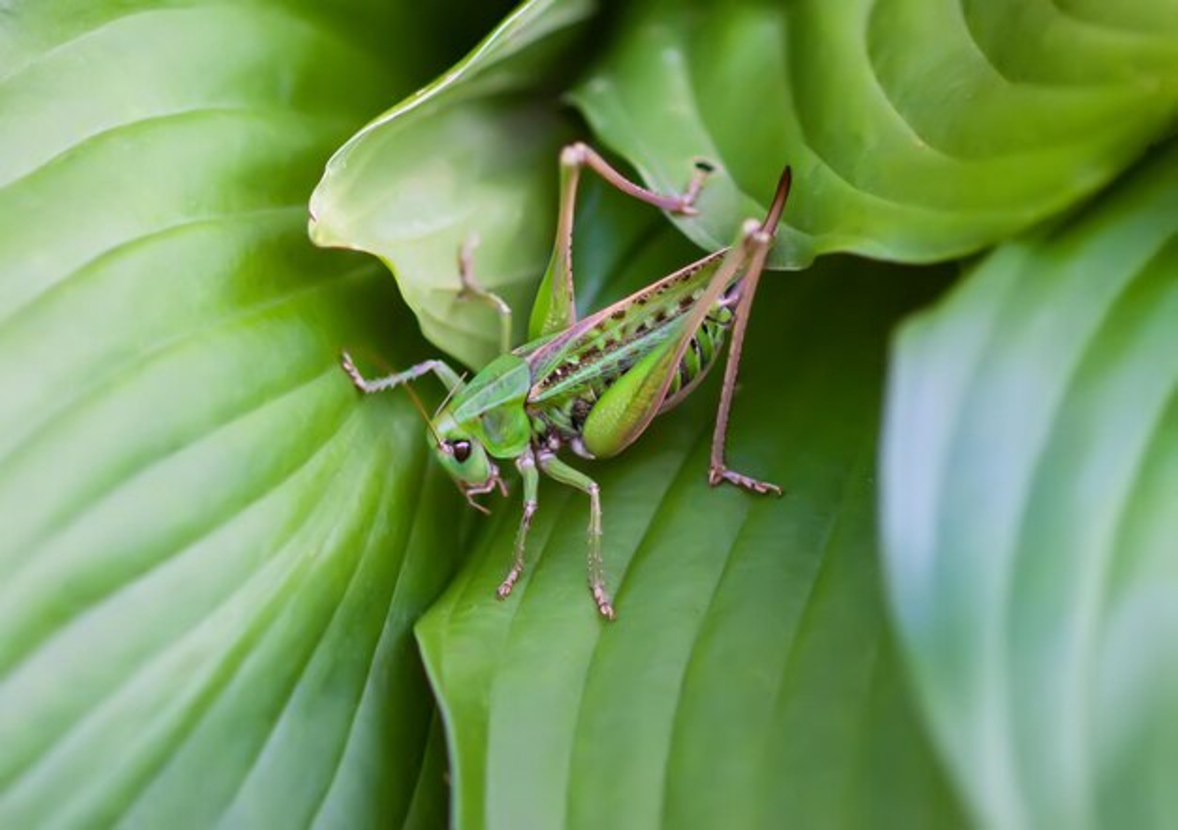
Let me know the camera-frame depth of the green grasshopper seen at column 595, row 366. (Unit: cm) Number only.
15.3
